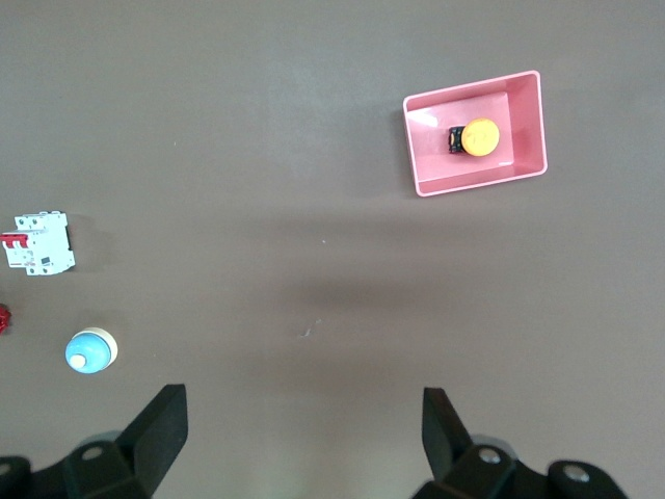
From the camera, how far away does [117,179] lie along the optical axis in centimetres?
52.6

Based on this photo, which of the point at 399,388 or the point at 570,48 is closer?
the point at 570,48

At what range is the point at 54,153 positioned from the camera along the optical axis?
1.710 feet

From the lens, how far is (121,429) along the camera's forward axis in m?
0.616

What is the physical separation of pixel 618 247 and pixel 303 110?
0.446 m

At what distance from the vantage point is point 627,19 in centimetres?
46.2

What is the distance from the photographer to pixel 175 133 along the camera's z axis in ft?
1.674

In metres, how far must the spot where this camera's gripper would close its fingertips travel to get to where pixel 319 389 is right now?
0.446

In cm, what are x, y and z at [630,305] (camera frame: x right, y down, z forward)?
(40.1, 7.3, 54.1)

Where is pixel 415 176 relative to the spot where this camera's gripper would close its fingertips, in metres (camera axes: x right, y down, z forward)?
(0.100, -0.143, 0.283)

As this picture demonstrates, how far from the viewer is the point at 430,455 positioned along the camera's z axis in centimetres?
13.5

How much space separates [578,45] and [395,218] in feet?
0.968

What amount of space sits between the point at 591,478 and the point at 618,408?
0.621m

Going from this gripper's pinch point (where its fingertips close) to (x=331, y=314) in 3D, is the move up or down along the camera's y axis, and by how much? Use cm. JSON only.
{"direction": "down", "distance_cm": 2.8}

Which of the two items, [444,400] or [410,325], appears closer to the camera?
[444,400]

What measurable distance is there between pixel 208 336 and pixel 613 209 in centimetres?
57.1

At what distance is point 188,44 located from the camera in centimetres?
48.6

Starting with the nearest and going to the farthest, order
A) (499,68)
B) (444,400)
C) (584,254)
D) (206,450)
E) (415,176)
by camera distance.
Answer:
(444,400) < (415,176) < (499,68) < (584,254) < (206,450)

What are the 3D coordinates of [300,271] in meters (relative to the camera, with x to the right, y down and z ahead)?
(-0.047, 0.028, 0.547)

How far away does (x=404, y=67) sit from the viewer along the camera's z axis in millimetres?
483

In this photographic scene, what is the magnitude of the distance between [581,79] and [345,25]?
29.1cm

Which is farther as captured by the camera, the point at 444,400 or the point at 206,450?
the point at 206,450

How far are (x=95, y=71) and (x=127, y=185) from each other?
0.471 feet

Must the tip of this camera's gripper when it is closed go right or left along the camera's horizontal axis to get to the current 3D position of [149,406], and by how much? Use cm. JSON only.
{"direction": "left", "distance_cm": 5.0}

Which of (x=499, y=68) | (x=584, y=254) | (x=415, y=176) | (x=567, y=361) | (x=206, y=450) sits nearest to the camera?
(x=415, y=176)

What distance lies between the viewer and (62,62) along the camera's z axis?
0.495 metres

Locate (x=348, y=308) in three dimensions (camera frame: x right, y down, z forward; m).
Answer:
(0.019, 0.079, 0.556)
